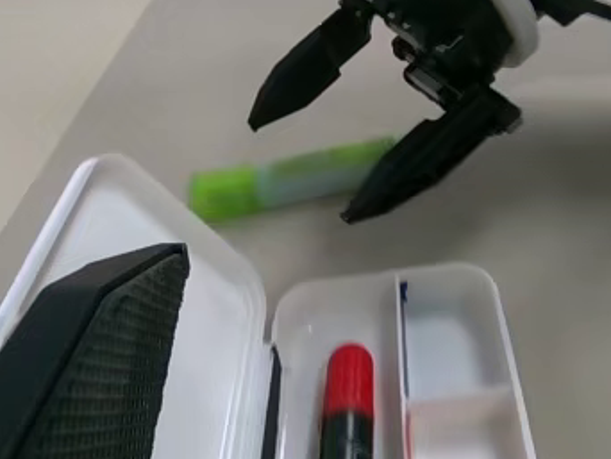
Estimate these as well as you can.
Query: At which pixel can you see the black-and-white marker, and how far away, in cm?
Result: I don't see a black-and-white marker.
Query: Point to a green marker, then give the depth in cm.
Result: [286, 177], 35.4 centimeters
Query: Need the closer of the spot at [43, 252] and the spot at [281, 274] to the camera.
Result: the spot at [43, 252]
Query: how about the spot at [242, 422], is it farther than 9.9 centimeters from the camera
(yes/no)
Result: yes
